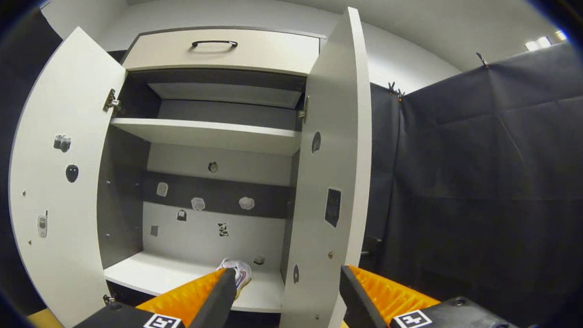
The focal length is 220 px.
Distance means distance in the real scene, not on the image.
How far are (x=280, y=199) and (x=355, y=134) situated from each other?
21.62 inches

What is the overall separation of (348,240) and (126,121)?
1.769 feet

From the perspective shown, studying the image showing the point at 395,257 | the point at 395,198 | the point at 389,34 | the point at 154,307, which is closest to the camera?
the point at 154,307

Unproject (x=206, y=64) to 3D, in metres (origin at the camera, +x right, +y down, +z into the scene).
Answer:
(-0.193, -0.264, 0.433)

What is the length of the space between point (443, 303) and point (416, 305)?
1.6 centimetres

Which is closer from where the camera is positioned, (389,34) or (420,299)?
(420,299)

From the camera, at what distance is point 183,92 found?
60.0 centimetres

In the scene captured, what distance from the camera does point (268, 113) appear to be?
739mm

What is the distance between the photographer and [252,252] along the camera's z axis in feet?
2.176

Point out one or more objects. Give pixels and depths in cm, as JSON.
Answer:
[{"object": "dark handle", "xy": [215, 41], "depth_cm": 43.1}]

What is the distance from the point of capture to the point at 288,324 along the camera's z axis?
31.1 cm

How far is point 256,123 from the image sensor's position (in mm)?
726

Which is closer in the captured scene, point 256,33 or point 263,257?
point 256,33

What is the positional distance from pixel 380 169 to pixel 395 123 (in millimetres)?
344

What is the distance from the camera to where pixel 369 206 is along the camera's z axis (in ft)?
3.602

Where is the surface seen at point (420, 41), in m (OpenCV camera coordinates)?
(1.341, -1.456, 1.638)

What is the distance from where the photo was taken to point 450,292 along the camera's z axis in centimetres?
57.5

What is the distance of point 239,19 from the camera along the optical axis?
1199 mm
